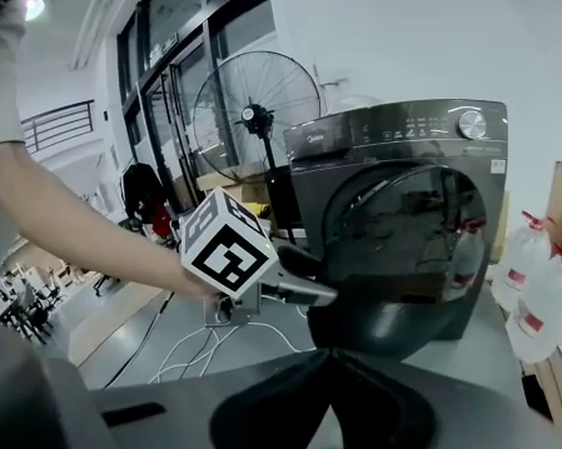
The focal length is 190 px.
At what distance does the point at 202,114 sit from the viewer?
2167 mm

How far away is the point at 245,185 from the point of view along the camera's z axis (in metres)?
1.614

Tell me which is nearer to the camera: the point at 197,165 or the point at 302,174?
the point at 302,174

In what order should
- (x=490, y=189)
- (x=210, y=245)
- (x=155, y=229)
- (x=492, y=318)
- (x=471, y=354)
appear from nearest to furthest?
(x=210, y=245), (x=490, y=189), (x=471, y=354), (x=492, y=318), (x=155, y=229)

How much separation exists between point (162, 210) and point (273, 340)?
284.2cm

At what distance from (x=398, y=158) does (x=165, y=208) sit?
3.406m

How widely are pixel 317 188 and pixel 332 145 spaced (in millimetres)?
131

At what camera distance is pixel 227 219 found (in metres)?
0.157

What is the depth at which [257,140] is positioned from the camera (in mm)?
1915

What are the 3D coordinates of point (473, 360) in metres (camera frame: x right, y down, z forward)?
(0.718, 0.514, 0.361)

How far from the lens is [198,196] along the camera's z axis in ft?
8.873

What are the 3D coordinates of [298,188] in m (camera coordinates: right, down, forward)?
(0.053, -0.115, 0.603)

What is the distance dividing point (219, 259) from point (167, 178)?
3.458 metres

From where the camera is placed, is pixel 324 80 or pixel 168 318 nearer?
pixel 324 80

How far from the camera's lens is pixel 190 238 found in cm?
17.4

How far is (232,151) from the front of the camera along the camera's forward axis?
2099 millimetres

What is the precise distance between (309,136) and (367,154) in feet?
0.558

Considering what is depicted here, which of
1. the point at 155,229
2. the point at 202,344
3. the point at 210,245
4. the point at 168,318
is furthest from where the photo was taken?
the point at 155,229

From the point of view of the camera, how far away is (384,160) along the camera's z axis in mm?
418

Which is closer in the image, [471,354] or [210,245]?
[210,245]

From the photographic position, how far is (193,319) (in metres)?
1.216

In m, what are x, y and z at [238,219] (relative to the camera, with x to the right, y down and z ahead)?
(-0.036, -0.005, 0.167)

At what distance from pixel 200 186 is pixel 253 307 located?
1.832 meters
